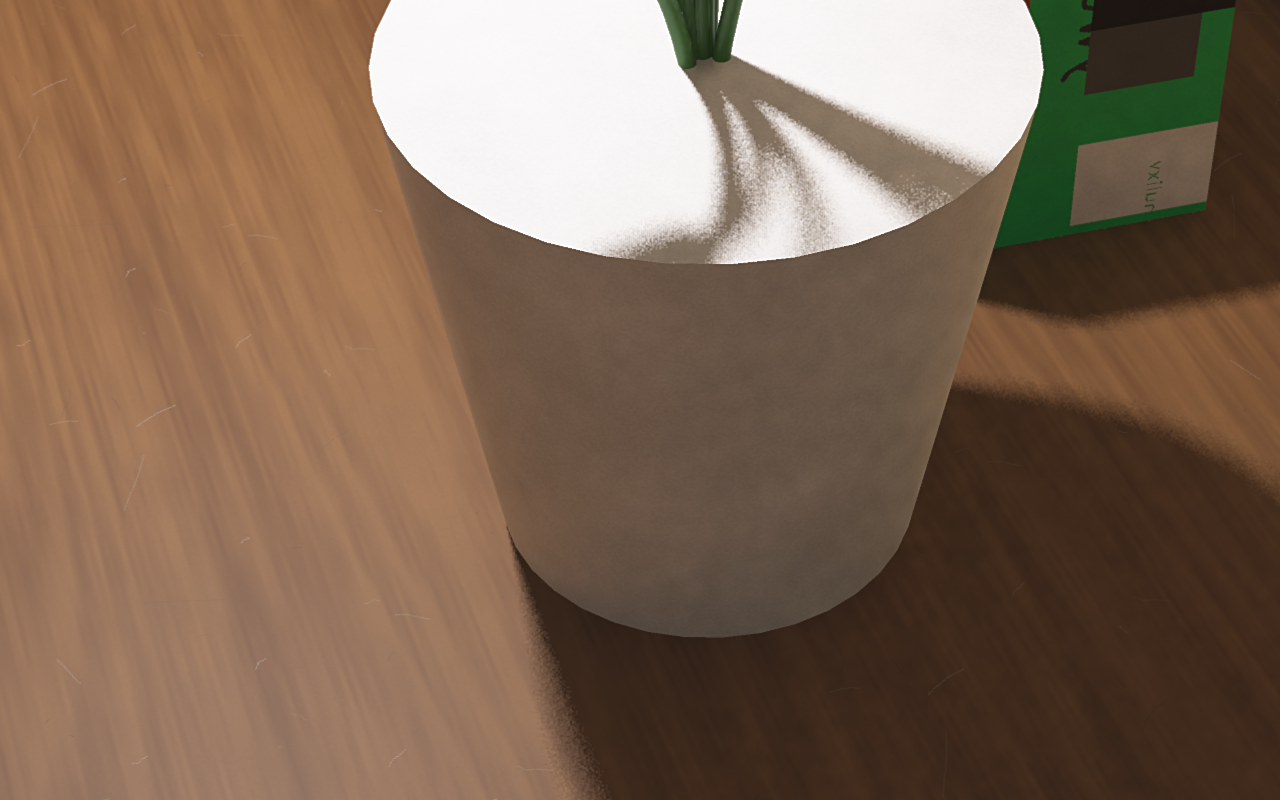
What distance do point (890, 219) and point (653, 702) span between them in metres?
0.138

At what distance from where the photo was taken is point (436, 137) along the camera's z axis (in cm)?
57.8

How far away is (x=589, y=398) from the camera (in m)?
0.587

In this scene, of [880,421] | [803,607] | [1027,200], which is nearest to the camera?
[880,421]

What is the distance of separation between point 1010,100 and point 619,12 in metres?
0.088

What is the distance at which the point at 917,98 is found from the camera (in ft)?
1.919

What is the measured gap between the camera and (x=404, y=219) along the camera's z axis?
765mm

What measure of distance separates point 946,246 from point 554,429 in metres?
0.094

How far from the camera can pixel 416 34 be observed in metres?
0.606

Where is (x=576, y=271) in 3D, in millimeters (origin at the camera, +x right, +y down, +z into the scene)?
(-13, -25, 556)

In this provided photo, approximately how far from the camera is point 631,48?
1.969 ft

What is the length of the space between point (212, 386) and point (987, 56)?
0.752ft

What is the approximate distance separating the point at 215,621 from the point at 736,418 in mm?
146

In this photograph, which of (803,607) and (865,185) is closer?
(865,185)

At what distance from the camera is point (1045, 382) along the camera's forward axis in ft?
2.333

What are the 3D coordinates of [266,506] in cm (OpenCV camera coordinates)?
(-9.1, 2.6, 68.3)

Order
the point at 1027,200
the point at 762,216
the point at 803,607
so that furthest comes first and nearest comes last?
1. the point at 1027,200
2. the point at 803,607
3. the point at 762,216

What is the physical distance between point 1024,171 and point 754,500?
0.169m

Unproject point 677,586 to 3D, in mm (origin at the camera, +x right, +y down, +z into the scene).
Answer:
(8, 42, 633)

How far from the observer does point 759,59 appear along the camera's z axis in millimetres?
596

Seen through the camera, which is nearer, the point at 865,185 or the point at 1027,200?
the point at 865,185

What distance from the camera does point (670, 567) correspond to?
627 mm

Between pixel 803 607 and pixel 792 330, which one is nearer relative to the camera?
pixel 792 330
